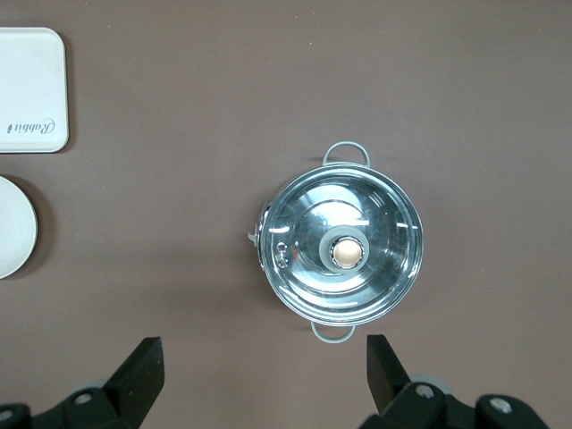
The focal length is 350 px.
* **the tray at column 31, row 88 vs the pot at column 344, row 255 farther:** tray
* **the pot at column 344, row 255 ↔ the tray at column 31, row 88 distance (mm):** 631
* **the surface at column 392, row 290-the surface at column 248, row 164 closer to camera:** surface at column 392, row 290
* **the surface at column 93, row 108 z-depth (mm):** 628
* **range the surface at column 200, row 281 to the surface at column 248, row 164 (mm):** 234
